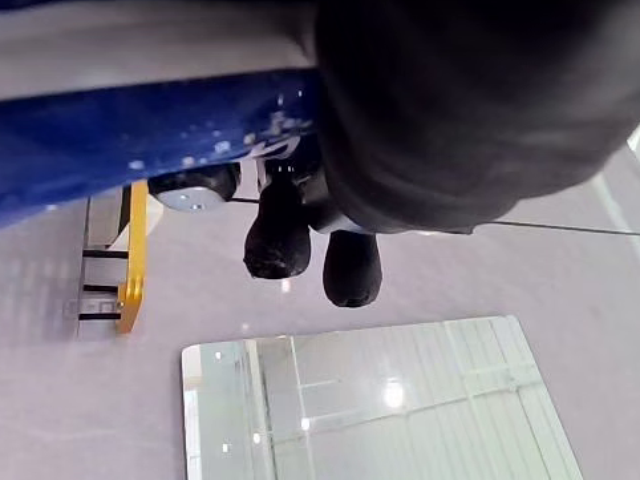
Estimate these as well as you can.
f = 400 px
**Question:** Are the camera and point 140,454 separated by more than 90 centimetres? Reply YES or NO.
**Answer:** NO.

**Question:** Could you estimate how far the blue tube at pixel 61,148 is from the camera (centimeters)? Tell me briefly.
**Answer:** Around 5.6 centimetres.

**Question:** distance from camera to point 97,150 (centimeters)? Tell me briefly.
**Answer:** The camera is 5.9 centimetres from point 97,150.

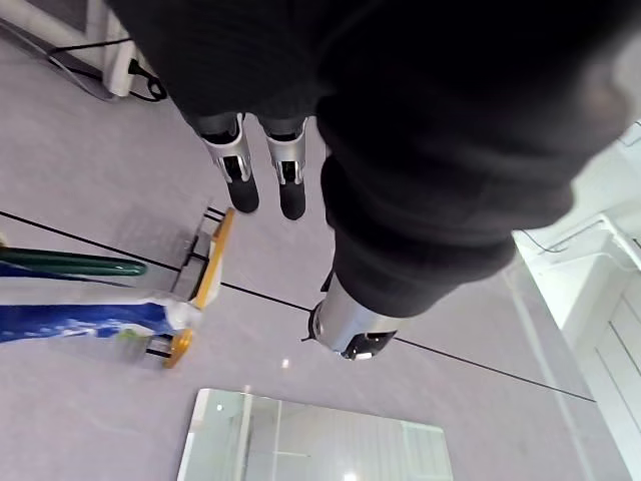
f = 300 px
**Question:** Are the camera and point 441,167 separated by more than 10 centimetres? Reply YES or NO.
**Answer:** NO.

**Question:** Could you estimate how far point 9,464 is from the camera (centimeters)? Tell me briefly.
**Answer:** Around 32.7 centimetres.

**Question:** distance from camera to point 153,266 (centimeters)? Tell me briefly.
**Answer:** The camera is 53.8 centimetres from point 153,266.

